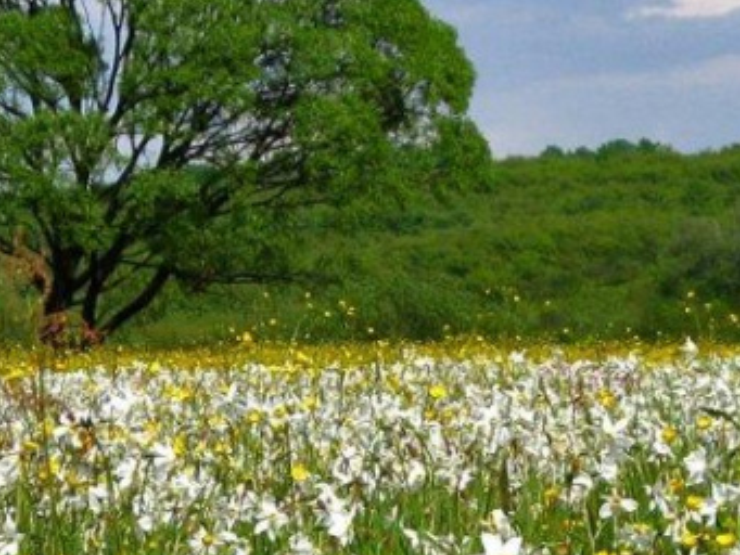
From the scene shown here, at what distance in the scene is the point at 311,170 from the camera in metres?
31.8

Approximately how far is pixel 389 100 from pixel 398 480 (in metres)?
27.5

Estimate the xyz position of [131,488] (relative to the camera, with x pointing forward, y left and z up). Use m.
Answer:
(5.16, 0.74, -0.66)

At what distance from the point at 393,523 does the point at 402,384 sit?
4813mm

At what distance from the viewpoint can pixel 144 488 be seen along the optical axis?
551cm

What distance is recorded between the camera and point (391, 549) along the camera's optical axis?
5.63 metres

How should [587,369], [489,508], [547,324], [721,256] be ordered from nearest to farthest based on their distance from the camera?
[489,508], [587,369], [547,324], [721,256]

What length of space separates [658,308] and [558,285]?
857 inches

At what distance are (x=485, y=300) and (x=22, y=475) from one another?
32019 millimetres

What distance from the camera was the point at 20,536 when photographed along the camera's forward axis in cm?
454

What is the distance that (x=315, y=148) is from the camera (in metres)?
31.5

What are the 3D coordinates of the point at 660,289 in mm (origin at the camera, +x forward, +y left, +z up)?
(50239, -8666, -359)

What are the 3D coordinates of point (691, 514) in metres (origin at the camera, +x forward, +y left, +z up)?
(5.18, -0.99, -0.73)

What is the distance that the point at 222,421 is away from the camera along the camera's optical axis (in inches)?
297

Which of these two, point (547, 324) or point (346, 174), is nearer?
point (346, 174)

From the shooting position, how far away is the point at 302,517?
563 cm

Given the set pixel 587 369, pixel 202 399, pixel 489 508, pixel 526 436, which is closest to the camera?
pixel 489 508

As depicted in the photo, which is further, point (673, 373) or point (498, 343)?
point (498, 343)

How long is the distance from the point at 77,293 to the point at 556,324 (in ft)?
34.8

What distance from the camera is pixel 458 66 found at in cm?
3372

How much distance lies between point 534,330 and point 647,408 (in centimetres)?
2112

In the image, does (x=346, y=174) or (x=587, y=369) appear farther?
(x=346, y=174)

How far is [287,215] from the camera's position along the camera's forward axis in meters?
32.8
